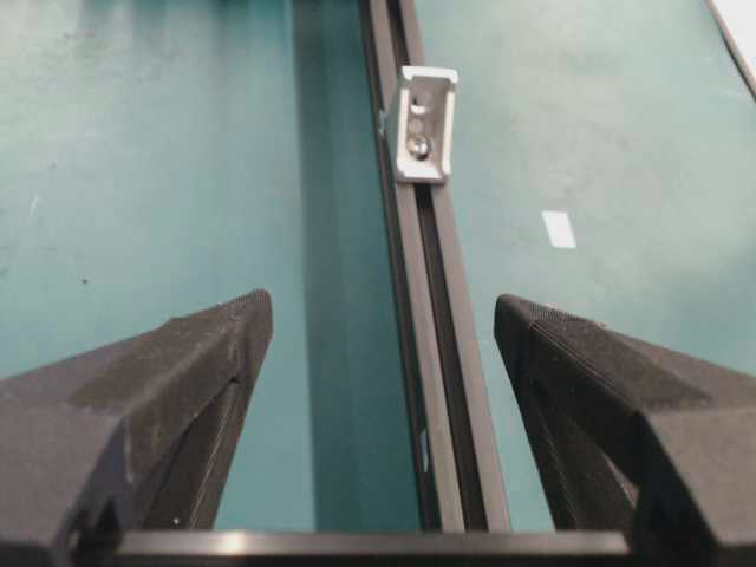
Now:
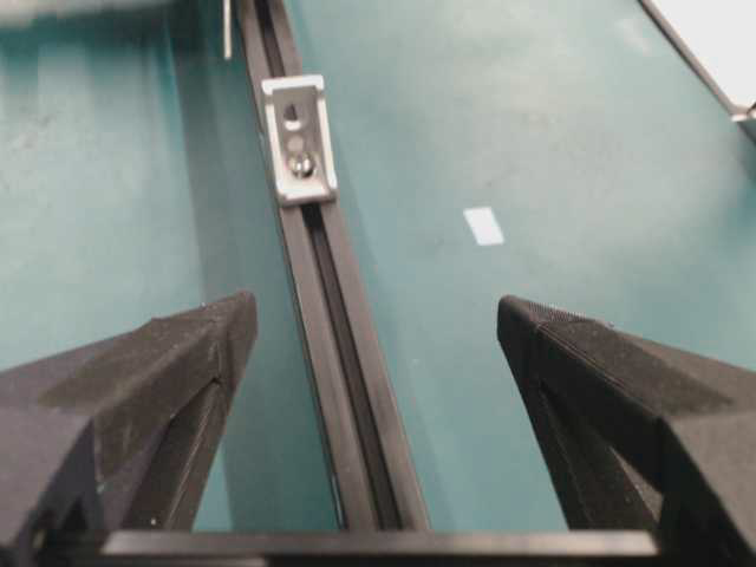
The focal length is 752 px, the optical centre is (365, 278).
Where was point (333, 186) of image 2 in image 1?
[446, 171]
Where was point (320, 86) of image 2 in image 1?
[453, 80]
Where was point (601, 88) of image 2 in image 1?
[680, 118]
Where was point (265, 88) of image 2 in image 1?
[405, 72]
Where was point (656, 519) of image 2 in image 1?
on the gripper
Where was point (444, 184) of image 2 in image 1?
[528, 184]
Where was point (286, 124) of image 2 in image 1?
[412, 107]
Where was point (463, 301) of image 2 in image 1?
[534, 295]
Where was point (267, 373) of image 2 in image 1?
[355, 329]
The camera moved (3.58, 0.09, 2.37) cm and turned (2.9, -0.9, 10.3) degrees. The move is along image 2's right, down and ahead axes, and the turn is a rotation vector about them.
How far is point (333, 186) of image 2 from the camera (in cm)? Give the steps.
Match in image 1: (446, 171)
Lens distortion: small
Corrected for the turn = (446, 171) rotated by (-2.9, 0.9, -10.3) degrees = (440, 196)
Shift in x = 440 - 333 = 107 px
Pixels from centre = 440 - 365 = 75 px
Depth = (focal length * move right - pixels from centre * move ahead) / shift = (752 * 3.58 - 75 * 2.37) / 107 = (2692.16 - 177.75) / 107 = 2514.41 / 107 = 23.5 cm
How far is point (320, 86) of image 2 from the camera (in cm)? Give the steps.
Match in image 1: (453, 80)
Lens distortion: small
Corrected for the turn = (453, 80) rotated by (-2.9, 0.9, -10.3) degrees = (431, 106)
Shift in x = 431 - 320 = 111 px
Pixels from centre = 431 - 365 = 66 px
Depth = (focal length * move right - pixels from centre * move ahead) / shift = (752 * 3.58 - 66 * 2.37) / 111 = (2692.16 - 156.42) / 111 = 2535.74 / 111 = 22.8 cm
